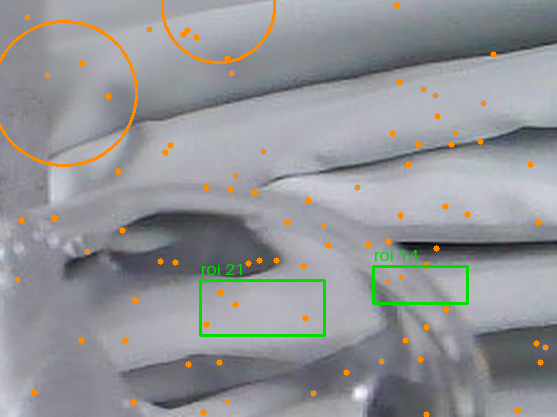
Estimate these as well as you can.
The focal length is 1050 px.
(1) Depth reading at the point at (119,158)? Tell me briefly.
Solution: Close to 58.3 cm.
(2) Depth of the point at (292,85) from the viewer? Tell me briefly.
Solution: It's 57.0 cm away.
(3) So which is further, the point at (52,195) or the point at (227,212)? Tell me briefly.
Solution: The point at (52,195) is further away.
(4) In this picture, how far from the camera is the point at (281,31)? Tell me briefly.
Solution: It's 54.6 cm away.
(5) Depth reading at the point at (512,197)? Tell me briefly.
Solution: Close to 50.0 cm.
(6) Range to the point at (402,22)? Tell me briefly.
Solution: The camera is 53.3 cm from the point at (402,22).
